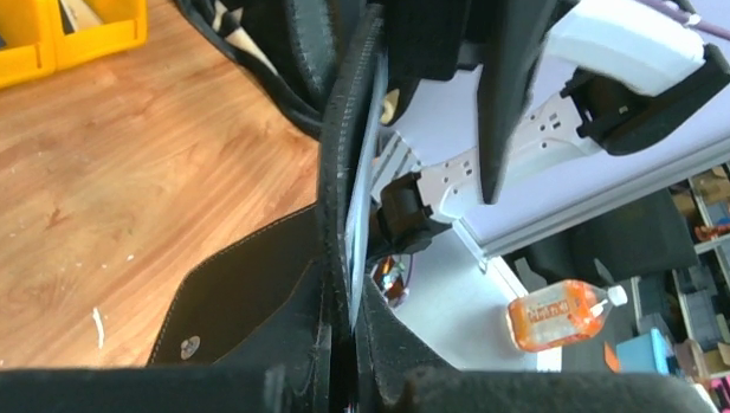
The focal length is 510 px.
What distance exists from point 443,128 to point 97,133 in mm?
606

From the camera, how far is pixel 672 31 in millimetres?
394

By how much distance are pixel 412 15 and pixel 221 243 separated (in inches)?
15.86

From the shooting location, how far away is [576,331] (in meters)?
0.88

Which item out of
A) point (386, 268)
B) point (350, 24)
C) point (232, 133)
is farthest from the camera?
point (386, 268)

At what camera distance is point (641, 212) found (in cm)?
270.3

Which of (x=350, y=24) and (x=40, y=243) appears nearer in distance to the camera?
(x=350, y=24)

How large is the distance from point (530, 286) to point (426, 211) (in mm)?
2166

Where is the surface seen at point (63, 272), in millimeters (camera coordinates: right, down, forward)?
(-250, 55, 411)

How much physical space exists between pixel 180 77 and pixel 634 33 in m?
0.48

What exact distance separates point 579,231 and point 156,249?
8.679 feet

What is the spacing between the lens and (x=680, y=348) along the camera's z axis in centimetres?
437.7

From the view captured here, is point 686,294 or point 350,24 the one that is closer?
point 350,24

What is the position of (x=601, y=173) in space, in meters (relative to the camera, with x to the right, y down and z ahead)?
(0.399, -0.056, 0.874)

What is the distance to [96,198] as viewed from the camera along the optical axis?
46.0 cm

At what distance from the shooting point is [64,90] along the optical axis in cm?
48.2

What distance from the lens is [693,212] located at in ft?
17.71

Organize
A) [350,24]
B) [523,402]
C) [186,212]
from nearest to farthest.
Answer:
1. [523,402]
2. [350,24]
3. [186,212]

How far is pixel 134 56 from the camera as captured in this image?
0.57 metres

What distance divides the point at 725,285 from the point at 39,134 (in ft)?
17.93

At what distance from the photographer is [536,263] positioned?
8.094ft

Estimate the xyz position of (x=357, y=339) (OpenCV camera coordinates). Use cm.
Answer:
(-0.1, 2.5, 9.5)

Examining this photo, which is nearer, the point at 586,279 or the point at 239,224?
the point at 239,224
